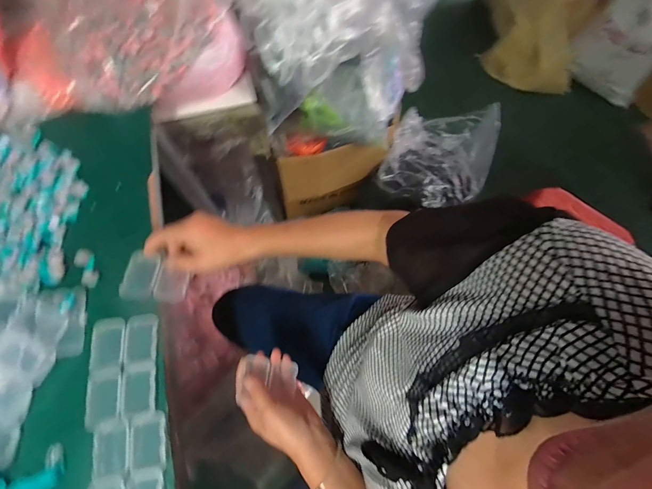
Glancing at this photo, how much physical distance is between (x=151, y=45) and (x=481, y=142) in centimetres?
99.8

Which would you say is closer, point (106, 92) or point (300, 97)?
point (106, 92)

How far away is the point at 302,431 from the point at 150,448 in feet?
0.56

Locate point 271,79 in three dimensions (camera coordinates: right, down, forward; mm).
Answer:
(-110, -335, 611)

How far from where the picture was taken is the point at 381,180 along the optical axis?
98.3 cm

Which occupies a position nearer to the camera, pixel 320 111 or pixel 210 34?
pixel 210 34

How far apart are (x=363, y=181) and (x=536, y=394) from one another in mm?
940

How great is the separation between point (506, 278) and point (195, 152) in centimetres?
71.5

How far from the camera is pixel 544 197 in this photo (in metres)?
0.85

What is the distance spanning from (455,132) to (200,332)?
3.633 ft

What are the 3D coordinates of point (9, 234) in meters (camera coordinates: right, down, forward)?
(-0.421, -0.014, 0.400)

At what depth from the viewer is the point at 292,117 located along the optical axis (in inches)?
31.09

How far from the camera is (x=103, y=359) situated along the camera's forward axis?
0.37 m

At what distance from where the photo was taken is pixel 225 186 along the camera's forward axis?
0.98 m

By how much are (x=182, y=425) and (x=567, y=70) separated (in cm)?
230.3

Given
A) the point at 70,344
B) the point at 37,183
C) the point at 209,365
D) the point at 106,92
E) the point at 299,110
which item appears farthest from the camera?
the point at 209,365

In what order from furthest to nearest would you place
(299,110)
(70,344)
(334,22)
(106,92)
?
1. (299,110)
2. (334,22)
3. (106,92)
4. (70,344)

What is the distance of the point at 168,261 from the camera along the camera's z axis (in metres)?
0.39

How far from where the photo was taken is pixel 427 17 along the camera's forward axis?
3.528 feet

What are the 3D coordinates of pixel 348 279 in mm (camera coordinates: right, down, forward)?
(78, 124, 1066)

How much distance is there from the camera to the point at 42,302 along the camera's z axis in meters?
0.38

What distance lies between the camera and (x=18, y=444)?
1.111 feet

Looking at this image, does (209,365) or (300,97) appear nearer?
(300,97)
